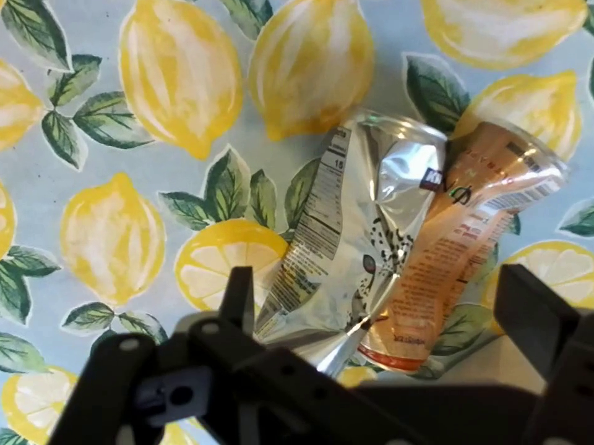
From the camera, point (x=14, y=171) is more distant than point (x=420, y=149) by 67 millimeters.
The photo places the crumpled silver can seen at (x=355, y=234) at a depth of 233 millimeters.
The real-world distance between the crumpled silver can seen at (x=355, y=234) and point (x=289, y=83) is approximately 96 millimeters.
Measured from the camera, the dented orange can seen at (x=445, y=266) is 262 millimeters away.
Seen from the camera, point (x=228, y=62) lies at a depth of 258 millimeters.
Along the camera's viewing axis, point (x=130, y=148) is 274 millimeters out.
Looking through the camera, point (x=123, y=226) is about 289 millimeters away.
